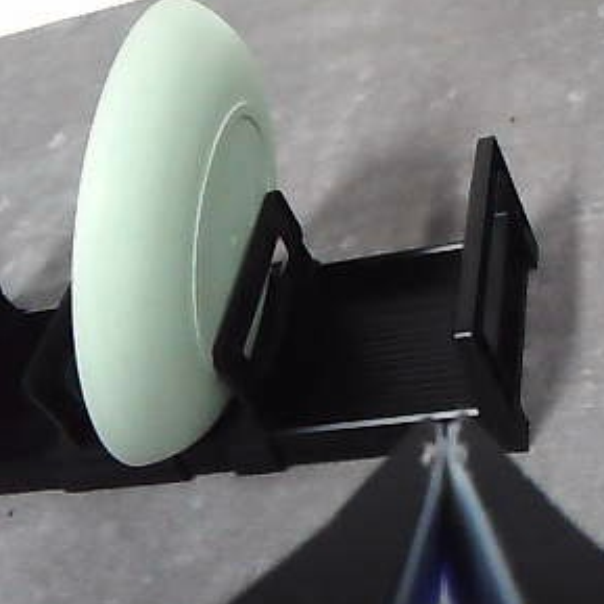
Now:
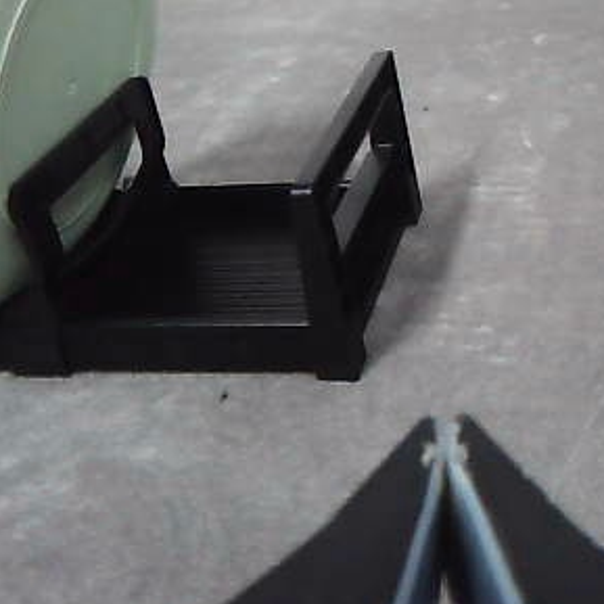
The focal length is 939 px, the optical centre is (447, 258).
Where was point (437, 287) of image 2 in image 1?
[573, 340]
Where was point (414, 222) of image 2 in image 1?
[535, 266]
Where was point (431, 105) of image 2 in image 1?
[517, 115]
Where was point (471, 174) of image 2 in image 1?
[574, 200]
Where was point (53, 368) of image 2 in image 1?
[269, 465]
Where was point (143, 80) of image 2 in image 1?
[276, 193]
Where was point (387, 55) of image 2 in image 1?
[491, 142]
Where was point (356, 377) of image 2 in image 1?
[526, 446]
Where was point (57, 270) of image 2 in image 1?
[257, 394]
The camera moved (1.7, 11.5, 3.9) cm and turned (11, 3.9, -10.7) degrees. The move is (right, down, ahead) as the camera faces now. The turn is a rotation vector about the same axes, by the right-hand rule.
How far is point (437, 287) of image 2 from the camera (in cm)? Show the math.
Match in image 1: (573, 340)
Lens distortion: small
Corrected for the turn = (573, 340) rotated by (-11, -3.9, 10.7) degrees = (477, 542)
Parallax in y = 542 - 287 = 255 px
Pixels from centre = 542 - 258 = 284 px
Depth = (focal length · move down - pixels from centre · move ahead) / parallax = (939 · 11.5 - 284 · 3.9) / 255 = (10798.5 - 1107.6) / 255 = 9690.9 / 255 = 38.0 cm
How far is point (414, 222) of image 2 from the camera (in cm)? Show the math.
Match in image 1: (535, 266)
Lens distortion: small
Corrected for the turn = (535, 266) rotated by (-11, -3.9, 10.7) degrees = (452, 458)
Parallax in y = 458 - 222 = 236 px
Pixels from centre = 458 - 258 = 200 px
Depth = (focal length · move down - pixels from centre · move ahead) / parallax = (939 · 11.5 - 200 · 3.9) / 236 = (10798.5 - 780) / 236 = 10018.5 / 236 = 42.5 cm
